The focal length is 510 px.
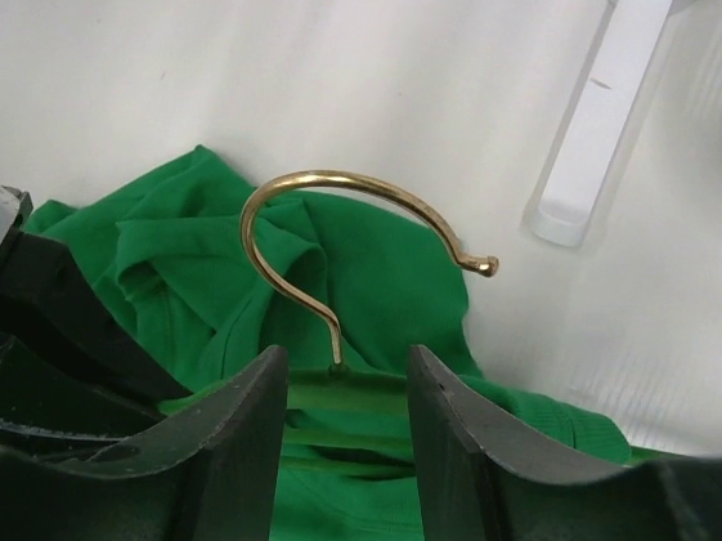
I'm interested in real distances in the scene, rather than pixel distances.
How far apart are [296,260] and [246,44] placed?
0.607 feet

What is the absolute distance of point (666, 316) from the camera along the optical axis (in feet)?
0.929

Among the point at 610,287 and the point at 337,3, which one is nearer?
the point at 610,287

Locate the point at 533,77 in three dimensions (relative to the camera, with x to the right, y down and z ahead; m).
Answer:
(0.110, -0.123, 0.326)

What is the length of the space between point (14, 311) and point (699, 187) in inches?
13.22

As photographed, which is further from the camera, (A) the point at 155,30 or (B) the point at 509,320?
(A) the point at 155,30

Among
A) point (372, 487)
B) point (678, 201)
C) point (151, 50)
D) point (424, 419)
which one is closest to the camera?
point (424, 419)

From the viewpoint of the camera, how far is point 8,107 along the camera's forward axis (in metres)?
0.426

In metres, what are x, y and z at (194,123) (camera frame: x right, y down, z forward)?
(-0.124, -0.110, 0.379)

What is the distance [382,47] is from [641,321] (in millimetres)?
244

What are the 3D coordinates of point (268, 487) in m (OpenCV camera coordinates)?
(-0.020, 0.047, 0.108)

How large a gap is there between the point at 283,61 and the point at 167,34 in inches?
4.16

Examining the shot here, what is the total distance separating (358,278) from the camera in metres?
0.312

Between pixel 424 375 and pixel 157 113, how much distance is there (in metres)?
0.351

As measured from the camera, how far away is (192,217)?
33.8 centimetres

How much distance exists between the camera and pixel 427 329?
0.956 feet

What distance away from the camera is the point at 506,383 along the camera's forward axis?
0.297m

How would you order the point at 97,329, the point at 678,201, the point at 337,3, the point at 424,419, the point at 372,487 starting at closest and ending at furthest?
the point at 424,419 → the point at 97,329 → the point at 372,487 → the point at 678,201 → the point at 337,3

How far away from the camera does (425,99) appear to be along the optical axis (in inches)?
13.40

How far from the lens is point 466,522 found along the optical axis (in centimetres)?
7.2

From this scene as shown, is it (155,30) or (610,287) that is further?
(155,30)

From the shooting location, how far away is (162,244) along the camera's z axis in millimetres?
328

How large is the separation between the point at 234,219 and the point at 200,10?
189 millimetres
